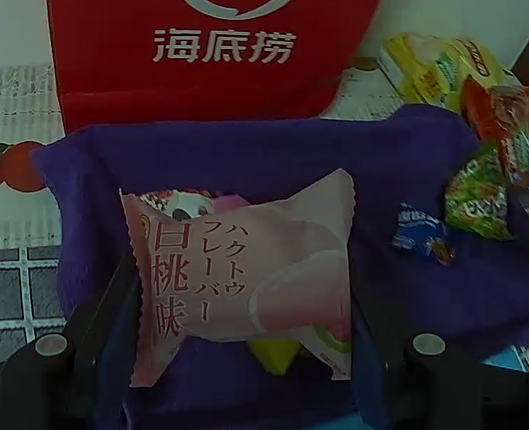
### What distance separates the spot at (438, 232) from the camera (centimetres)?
approx. 32.2 cm

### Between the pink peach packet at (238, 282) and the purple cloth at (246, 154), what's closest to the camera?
the pink peach packet

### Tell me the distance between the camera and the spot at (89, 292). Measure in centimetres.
approx. 21.7 cm

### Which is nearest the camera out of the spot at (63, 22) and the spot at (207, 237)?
the spot at (207, 237)

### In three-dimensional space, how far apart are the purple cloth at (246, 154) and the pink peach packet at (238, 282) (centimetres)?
approx. 22.1 cm

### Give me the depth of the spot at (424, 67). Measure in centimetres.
approx. 40.7 cm

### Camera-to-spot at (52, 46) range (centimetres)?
approx. 23.1 cm

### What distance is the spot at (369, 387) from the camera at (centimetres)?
approx. 7.9 cm

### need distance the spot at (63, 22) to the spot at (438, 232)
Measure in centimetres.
approx. 30.2 cm

